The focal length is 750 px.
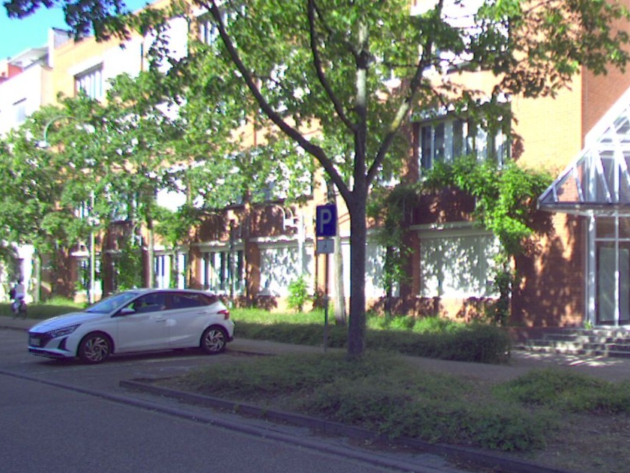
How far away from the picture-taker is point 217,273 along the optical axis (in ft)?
112

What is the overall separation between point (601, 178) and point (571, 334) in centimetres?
397

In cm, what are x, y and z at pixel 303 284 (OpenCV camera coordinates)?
(-31, 166, 2677)

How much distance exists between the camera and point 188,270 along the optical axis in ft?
116

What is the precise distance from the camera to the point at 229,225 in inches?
1227

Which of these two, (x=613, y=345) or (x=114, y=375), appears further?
(x=613, y=345)

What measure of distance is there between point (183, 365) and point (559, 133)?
1146 cm

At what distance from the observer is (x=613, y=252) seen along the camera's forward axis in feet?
64.8

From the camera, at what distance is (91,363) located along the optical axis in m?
15.4

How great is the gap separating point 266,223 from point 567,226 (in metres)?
14.4

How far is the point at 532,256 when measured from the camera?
66.2 feet

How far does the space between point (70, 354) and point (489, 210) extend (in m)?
12.0

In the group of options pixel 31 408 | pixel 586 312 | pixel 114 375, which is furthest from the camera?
pixel 586 312

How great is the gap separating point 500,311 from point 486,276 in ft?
7.80

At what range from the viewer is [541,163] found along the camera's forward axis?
790 inches

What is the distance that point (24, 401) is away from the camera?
424 inches

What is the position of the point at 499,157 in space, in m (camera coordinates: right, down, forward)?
(5.45, -2.29, 21.70)

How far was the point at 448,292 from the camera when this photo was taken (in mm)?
23150

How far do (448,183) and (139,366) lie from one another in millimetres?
10407

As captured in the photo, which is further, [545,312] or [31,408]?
[545,312]

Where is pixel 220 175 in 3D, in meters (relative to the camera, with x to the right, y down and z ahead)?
(-2.43, -1.56, 20.97)

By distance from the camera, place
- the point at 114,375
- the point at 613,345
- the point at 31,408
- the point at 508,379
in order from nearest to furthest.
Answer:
the point at 31,408
the point at 508,379
the point at 114,375
the point at 613,345

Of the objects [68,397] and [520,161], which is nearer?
[68,397]
